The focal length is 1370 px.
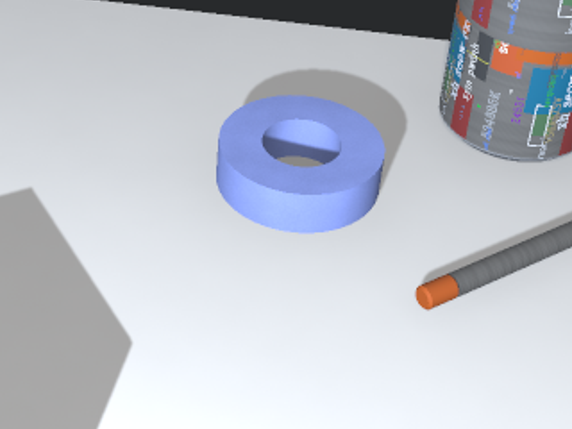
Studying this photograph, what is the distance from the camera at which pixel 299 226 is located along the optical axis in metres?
0.530

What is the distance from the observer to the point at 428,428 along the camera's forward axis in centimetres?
46.0

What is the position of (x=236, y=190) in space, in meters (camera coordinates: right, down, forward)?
(-0.019, -0.009, 0.533)

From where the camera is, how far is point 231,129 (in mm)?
548

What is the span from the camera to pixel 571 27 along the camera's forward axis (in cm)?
53.4

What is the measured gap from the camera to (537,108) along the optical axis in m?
0.557

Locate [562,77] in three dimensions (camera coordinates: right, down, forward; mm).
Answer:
(111, -55, 549)

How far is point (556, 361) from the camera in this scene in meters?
0.489

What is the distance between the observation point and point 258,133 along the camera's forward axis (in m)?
0.548

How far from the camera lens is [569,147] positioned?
57.7cm

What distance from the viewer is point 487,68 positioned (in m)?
0.555
